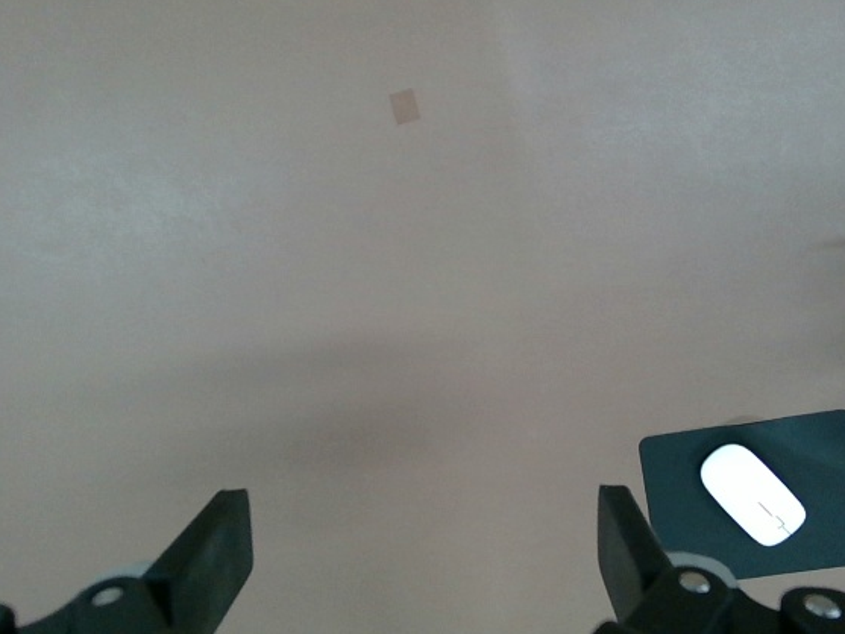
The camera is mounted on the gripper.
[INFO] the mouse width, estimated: 5.8 centimeters
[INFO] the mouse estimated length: 11.1 centimeters
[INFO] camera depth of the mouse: 55.8 centimeters
